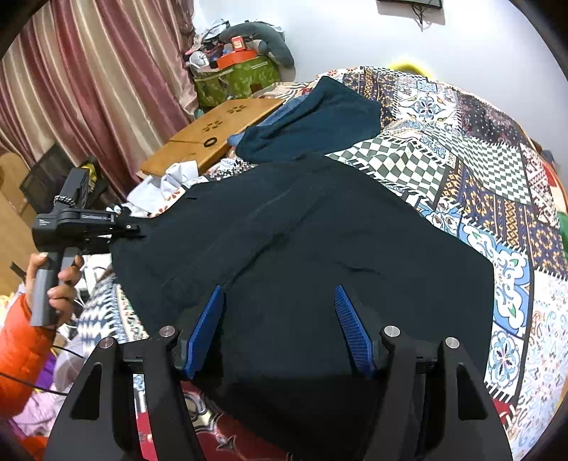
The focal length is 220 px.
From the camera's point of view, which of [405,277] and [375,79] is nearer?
[405,277]

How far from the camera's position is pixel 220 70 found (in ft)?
3.882

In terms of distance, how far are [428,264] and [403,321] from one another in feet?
0.172

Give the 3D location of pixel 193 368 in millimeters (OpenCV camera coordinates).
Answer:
(-29, 46, 61)

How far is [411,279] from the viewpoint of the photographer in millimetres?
130

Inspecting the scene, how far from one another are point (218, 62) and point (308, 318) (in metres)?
1.660

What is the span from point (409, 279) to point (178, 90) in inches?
76.52

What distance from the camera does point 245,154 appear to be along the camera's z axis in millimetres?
436

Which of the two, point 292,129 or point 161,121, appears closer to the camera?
point 292,129

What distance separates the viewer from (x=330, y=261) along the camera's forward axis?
0.155 meters

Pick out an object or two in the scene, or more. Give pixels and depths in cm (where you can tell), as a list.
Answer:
- white crumpled cloth [170, 181]: 50.0 cm
- orange sleeve [17, 354]
- wooden lap table [220, 131]: 64.7 cm
- black pants [305, 248]: 16.5 cm
- patchwork bedspread [497, 184]
- dark teal garment [319, 120]: 43.4 cm

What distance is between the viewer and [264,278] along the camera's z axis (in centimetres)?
15.3

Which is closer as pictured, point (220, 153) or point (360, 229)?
point (360, 229)

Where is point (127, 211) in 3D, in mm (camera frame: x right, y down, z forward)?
(-359, -56, 434)

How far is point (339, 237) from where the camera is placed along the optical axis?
0.166 meters

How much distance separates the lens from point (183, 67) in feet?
4.230

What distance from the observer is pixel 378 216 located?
17.2 centimetres

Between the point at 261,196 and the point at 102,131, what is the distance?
5.185 feet
